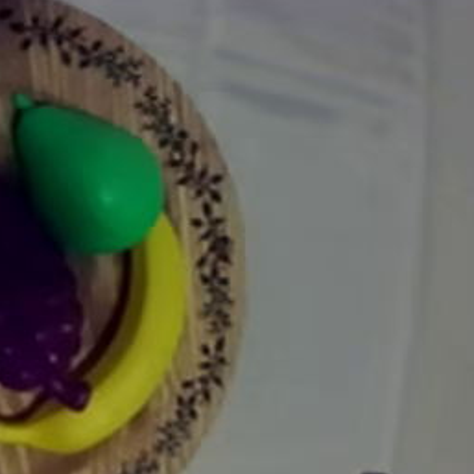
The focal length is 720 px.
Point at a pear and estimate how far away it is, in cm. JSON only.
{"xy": [87, 165], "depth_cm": 30.4}
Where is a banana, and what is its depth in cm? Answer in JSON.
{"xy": [61, 430], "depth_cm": 34.9}
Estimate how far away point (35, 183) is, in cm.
31.2
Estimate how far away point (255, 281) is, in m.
0.422
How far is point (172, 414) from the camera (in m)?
0.394
